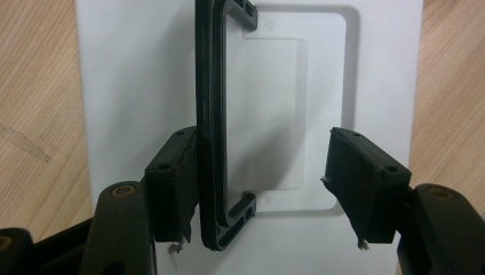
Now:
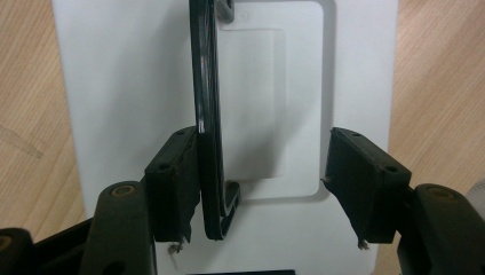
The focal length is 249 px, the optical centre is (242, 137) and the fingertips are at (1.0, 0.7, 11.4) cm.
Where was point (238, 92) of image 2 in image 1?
[257, 100]
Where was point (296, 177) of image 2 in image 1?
[315, 188]
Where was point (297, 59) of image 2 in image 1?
[319, 68]
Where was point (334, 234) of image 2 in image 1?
[350, 247]
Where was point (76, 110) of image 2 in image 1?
[91, 113]
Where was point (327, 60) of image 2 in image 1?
[349, 70]
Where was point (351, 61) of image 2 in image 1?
[374, 72]
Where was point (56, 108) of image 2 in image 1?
[68, 111]
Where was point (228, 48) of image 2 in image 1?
[250, 55]
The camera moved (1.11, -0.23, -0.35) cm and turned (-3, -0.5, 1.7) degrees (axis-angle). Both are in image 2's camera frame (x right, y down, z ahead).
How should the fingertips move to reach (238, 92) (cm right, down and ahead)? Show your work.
Same point in image 1: (257, 100)
Lens distortion: small
Without the rotation = (257, 100) rotated by (3, 0.5, -1.7) degrees = (258, 86)
Parallax in x = 258 − 238 = 20 px
Pixels from centre = 258 − 242 = 16 px
Depth = (focal length × move right − pixels from centre × move ahead) ÷ parallax = (249 × 1.11 − 16 × (-0.35)) ÷ 20 = (276.39 − (-5.6)) ÷ 20 = 281.99 ÷ 20 = 14.1 cm
Right of the camera = (x − centre x) × depth ÷ focal length = (238 − 242) × 14.1 ÷ 249 = -0.2 cm
Down from the camera = (y − centre y) × depth ÷ focal length = (92 − 137) × 14.1 ÷ 249 = -2.5 cm
Offset = (right, down, depth) − fingertips = (-0.2, -2.5, 14.1) − (1.0, 0.7, 11.4) = (-1.2, -3.2, 2.7) cm
Between the fingers? no
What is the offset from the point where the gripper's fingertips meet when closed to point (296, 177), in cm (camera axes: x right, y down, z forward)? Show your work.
Same point in image 1: (315, 188)
Lens distortion: small
Without the rotation = (315, 188) rotated by (3, 0.5, -1.7) degrees = (318, 172)
Parallax in x = 318 − 296 = 22 px
Pixels from centre = 318 − 242 = 76 px
Depth = (focal length × move right − pixels from centre × move ahead) ÷ parallax = (249 × 1.11 − 76 × (-0.35)) ÷ 22 = (276.39 − (-26.6)) ÷ 22 = 302.99 ÷ 22 = 13.8 cm
Right of the camera = (x − centre x) × depth ÷ focal length = (296 − 242) × 13.8 ÷ 249 = 3.0 cm
Down from the camera = (y − centre y) × depth ÷ focal length = (177 − 137) × 13.8 ÷ 249 = 2.2 cm
Offset = (right, down, depth) − fingertips = (3.0, 2.2, 13.8) − (1.0, 0.7, 11.4) = (2.0, 1.5, 2.4) cm
Between the fingers? no
